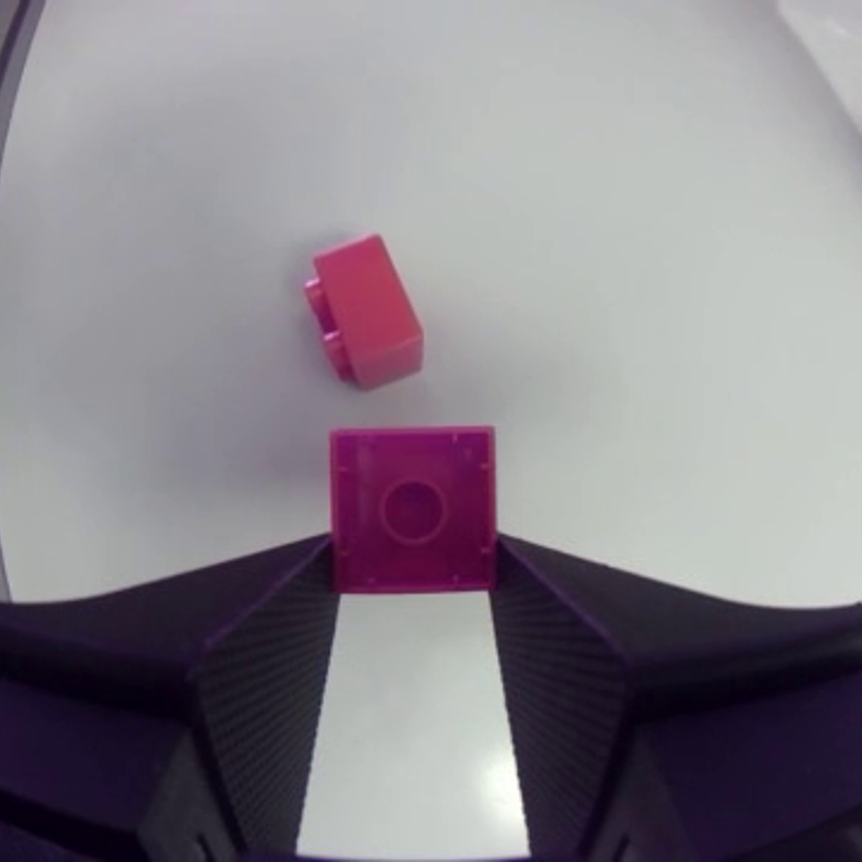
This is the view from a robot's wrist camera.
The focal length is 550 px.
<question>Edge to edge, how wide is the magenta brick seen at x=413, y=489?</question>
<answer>3.1 centimeters</answer>
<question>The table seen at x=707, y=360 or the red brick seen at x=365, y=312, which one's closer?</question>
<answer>the red brick</answer>
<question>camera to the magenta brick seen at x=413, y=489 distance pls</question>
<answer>10.3 centimeters</answer>
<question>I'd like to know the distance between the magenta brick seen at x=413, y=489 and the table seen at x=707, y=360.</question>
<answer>12.0 centimeters</answer>
